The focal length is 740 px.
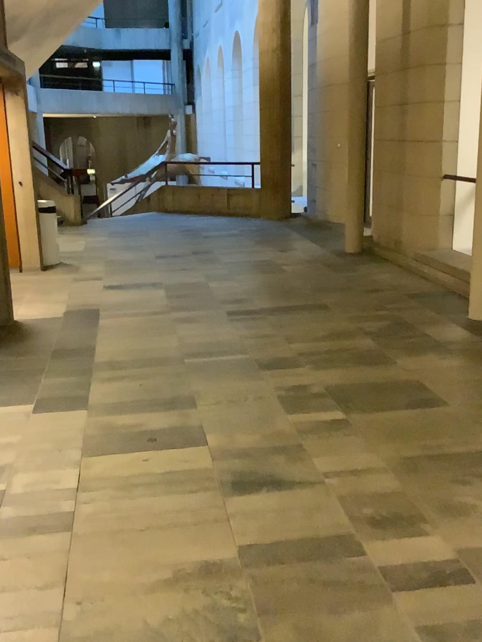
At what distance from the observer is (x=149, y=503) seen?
3.03 m

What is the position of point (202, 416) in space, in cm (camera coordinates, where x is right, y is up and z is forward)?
(-21, -51, 395)

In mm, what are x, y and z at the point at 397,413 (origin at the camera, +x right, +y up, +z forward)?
(827, -490, 3938)

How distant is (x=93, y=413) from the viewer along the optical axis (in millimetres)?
4023

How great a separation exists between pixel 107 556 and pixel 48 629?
0.41 metres

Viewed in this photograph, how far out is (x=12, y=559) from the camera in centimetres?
265

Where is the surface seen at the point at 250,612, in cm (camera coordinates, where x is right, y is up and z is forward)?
(3, -91, 235)

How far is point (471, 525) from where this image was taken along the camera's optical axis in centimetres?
283

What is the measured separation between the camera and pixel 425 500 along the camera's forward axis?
301 cm

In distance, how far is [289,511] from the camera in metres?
2.96

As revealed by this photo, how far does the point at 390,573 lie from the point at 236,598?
1.75 ft

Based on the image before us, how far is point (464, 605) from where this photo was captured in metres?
2.36

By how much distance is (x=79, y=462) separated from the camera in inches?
135

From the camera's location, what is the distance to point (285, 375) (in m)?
4.58
